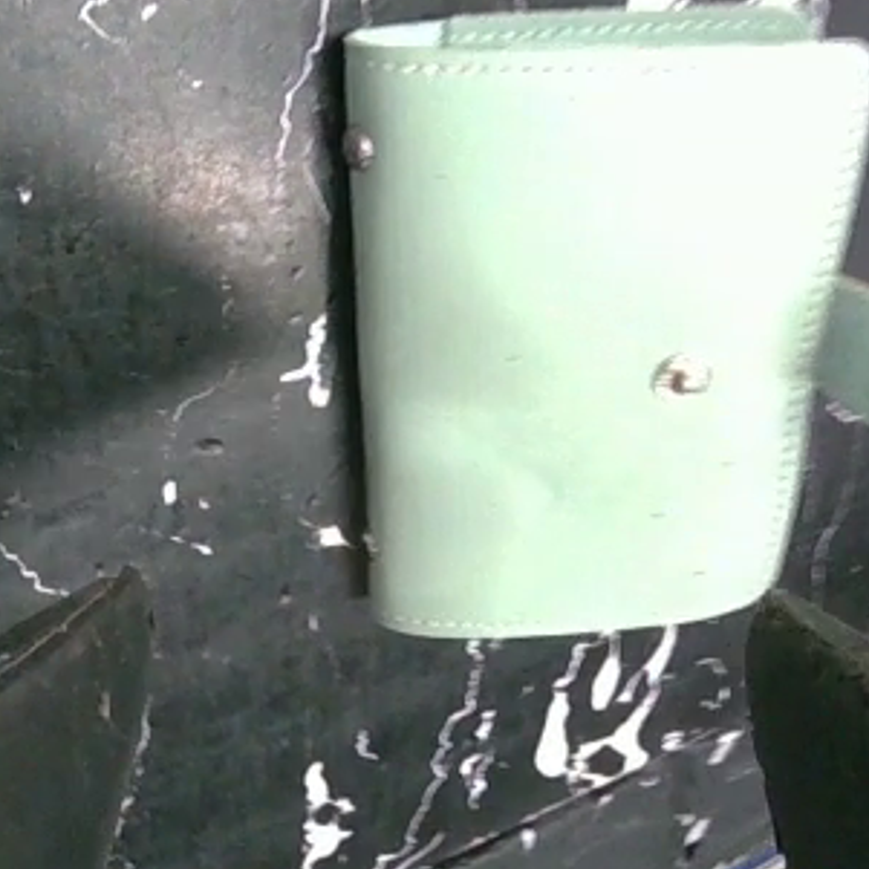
Looking at this photo, what's the depth of the pale green card holder? 166 mm
Can you estimate how wide the pale green card holder actually is? 79 mm
